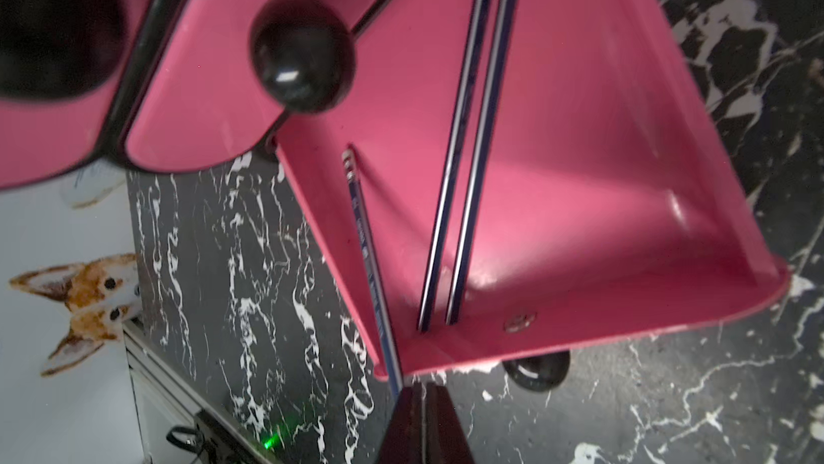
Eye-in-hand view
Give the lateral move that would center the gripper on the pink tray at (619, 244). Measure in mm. right: 82mm
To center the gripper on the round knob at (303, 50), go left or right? left
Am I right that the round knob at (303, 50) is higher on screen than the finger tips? yes
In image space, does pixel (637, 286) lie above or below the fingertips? above
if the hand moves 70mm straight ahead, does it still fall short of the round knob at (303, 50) no
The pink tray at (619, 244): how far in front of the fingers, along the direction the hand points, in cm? 6.2cm
